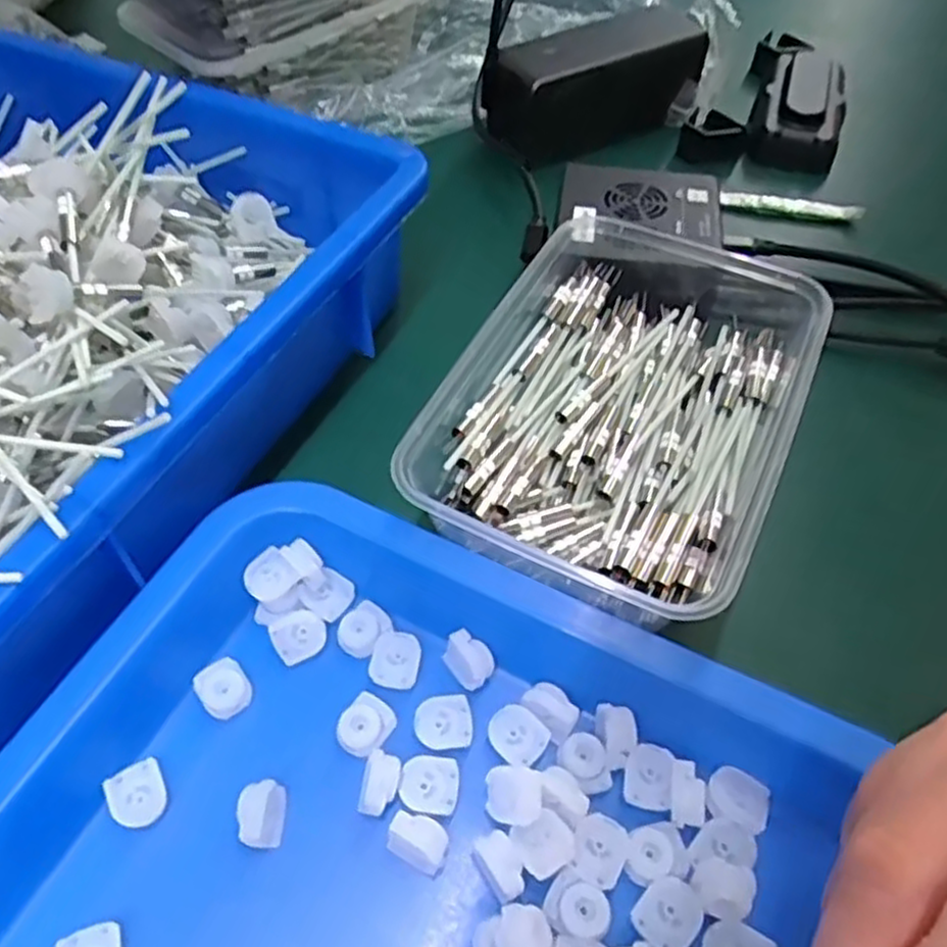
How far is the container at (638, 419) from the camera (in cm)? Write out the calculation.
Edges: (680, 237), (547, 585)
True size ≈ 14.7 cm
Size in pixels = sqrt((680 - 547)^2 + (585 - 237)^2) = 373 px
Focal length ≈ 760 px
Distance from the camera = focal length * true size / size in pixels = 760 * 14.7 / 373 = 30.0 cm
